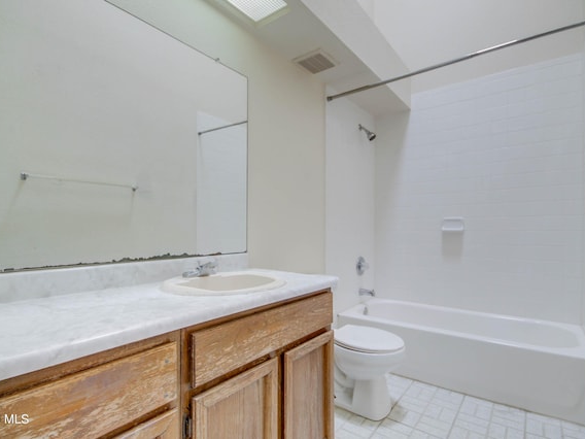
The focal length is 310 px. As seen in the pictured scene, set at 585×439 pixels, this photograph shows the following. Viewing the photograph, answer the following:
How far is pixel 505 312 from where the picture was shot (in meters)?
2.43

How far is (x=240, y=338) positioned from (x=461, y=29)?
3217 millimetres

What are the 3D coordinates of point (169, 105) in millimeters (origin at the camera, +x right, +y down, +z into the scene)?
(-534, -492, 1319)

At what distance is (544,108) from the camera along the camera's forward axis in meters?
2.32

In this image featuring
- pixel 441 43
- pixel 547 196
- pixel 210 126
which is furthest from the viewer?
pixel 441 43

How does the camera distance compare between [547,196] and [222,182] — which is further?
[547,196]

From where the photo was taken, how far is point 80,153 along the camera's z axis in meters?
1.03

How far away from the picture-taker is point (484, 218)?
253 centimetres

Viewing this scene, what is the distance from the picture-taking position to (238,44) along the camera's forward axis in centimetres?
163

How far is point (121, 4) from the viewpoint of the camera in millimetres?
1150

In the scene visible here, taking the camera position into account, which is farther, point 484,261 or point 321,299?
point 484,261

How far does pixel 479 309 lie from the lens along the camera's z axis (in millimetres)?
2535

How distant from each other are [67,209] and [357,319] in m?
2.03

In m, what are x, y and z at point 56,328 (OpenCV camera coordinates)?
(-0.49, 0.22, 0.62)

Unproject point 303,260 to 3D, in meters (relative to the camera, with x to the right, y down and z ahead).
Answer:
(0.07, 0.27, 2.03)

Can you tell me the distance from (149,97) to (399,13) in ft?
9.48

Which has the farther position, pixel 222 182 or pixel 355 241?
pixel 355 241

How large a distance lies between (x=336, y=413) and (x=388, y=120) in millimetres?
2504

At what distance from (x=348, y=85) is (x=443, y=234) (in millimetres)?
1497

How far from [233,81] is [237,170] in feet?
1.52

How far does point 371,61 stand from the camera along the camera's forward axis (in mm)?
2047

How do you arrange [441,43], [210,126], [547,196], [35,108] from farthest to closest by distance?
1. [441,43]
2. [547,196]
3. [210,126]
4. [35,108]

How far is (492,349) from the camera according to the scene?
195 cm
